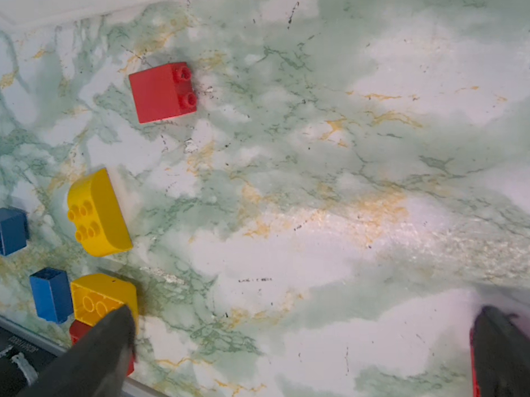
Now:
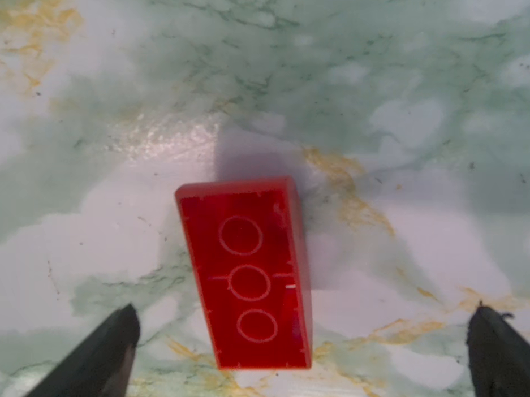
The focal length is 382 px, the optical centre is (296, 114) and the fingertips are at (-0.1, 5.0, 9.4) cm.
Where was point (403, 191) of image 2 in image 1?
out of view
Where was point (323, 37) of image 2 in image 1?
out of view
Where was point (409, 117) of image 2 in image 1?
out of view
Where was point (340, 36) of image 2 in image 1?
out of view
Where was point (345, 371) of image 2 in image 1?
out of view
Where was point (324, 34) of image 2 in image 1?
out of view
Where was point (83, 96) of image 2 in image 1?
[398, 254]
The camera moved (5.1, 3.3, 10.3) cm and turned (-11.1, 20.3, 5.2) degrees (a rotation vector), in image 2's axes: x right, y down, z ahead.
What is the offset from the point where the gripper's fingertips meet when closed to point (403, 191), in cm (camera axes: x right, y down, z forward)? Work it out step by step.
In image 1: out of view, so can't triangulate
Depth by eye ~ 12.4 cm
Right of the camera = (x - centre x) * depth / focal length = (403 - 296) * 12.4 / 382 = 3.5 cm
Down from the camera = (y - centre y) * depth / focal length = (191 - 114) * 12.4 / 382 = 2.5 cm
From the fingertips = (right, down, depth) - fingertips = (3.5, 2.5, 12.4) - (-0.1, 5.0, 9.4) = (3.6, -2.5, 3.0) cm
Would the fingertips close on that exact spot? no
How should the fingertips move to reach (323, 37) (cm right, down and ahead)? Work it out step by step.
In image 1: out of view, so can't triangulate
Depth by eye ~ 11.1 cm
Right of the camera = (x - centre x) * depth / focal length = (323 - 296) * 11.1 / 382 = 0.8 cm
Down from the camera = (y - centre y) * depth / focal length = (37 - 114) * 11.1 / 382 = -2.2 cm
From the fingertips = (right, down, depth) - fingertips = (0.8, -2.2, 11.1) - (-0.1, 5.0, 9.4) = (0.9, -7.2, 1.7) cm
Would the fingertips close on that exact spot? no
